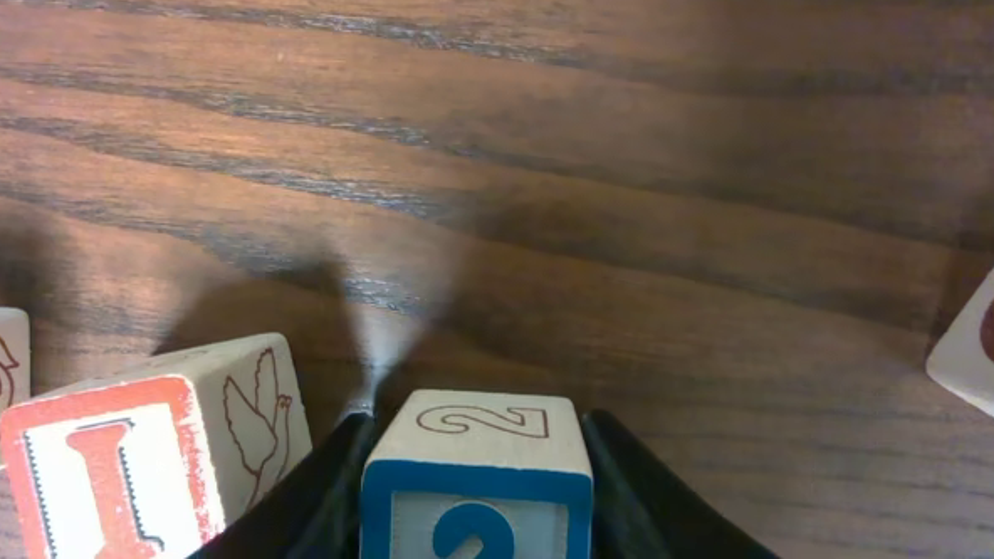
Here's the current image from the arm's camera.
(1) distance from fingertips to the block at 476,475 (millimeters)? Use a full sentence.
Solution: From the end effector fingertips to the block at 476,475 it is 27 mm.
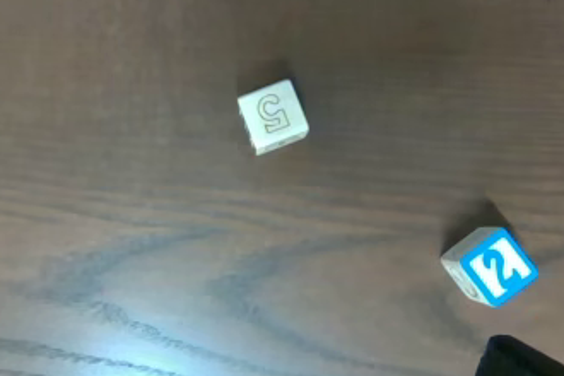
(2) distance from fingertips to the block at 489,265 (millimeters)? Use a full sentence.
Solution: From the end effector fingertips to the block at 489,265 it is 230 mm.
